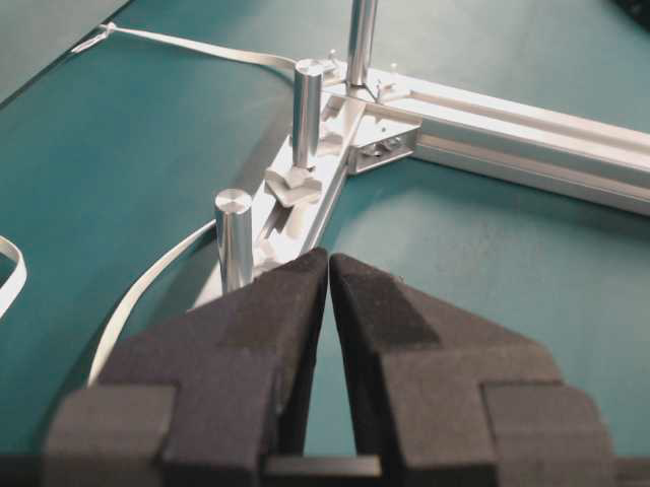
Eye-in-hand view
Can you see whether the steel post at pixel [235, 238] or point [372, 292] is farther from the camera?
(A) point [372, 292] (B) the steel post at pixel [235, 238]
(B)
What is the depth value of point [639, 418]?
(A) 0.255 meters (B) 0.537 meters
(A)
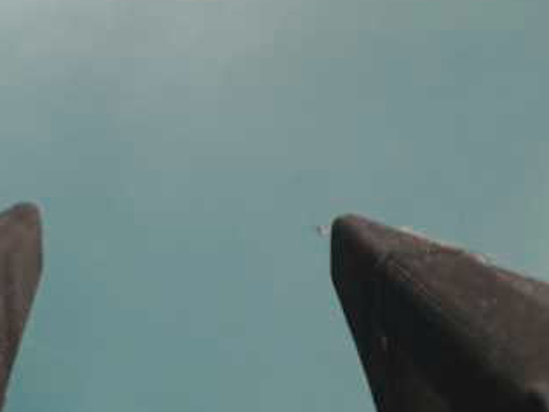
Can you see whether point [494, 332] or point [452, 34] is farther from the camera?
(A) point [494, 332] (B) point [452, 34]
(B)
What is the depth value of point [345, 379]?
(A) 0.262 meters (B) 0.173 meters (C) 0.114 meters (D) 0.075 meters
(A)
